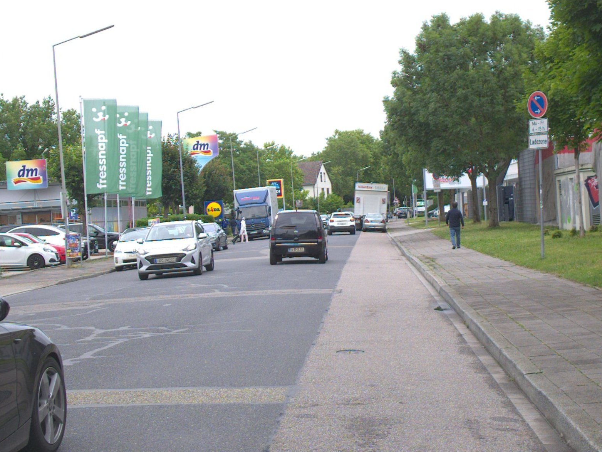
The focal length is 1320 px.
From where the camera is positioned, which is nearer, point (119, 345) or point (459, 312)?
point (119, 345)

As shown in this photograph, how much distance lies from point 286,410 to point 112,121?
4689 centimetres

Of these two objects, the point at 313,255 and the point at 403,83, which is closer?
the point at 313,255

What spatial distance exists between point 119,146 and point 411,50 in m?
16.1

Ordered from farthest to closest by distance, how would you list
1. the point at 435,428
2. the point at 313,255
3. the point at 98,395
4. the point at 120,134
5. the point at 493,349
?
the point at 120,134 > the point at 313,255 > the point at 493,349 > the point at 98,395 > the point at 435,428

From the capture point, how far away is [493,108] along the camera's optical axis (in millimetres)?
59816

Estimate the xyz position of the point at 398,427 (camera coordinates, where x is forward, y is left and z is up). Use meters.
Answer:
(9.30, -0.69, -1.40)

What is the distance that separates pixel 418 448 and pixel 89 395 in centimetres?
360

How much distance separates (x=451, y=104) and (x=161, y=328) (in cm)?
4420

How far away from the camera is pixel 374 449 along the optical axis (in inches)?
332

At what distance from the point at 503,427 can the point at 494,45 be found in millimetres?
53445

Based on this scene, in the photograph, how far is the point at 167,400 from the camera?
1055 cm

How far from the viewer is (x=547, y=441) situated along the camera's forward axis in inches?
353

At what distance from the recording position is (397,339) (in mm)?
15667

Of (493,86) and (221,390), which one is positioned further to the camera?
(493,86)

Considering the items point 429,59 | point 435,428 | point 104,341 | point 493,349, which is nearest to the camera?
point 435,428

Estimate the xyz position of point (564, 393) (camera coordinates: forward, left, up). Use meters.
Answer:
(9.97, -1.99, -1.25)

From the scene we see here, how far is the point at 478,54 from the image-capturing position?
2392 inches

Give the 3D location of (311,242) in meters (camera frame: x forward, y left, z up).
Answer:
(38.41, -0.29, -0.47)

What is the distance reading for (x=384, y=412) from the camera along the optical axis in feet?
32.5

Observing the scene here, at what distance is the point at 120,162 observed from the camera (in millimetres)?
55923

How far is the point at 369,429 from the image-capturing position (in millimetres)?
9200

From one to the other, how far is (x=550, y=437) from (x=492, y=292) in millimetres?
12652
